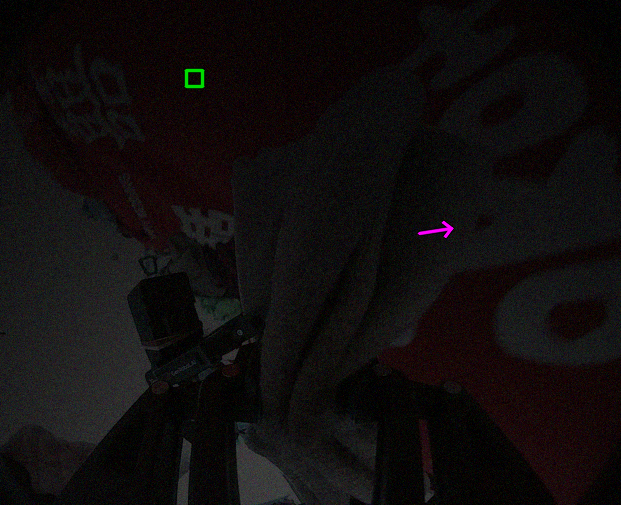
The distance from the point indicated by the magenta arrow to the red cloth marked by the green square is 11.5 inches.
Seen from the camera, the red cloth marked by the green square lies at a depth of 7.4 inches.
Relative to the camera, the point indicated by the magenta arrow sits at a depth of 2.9 inches.
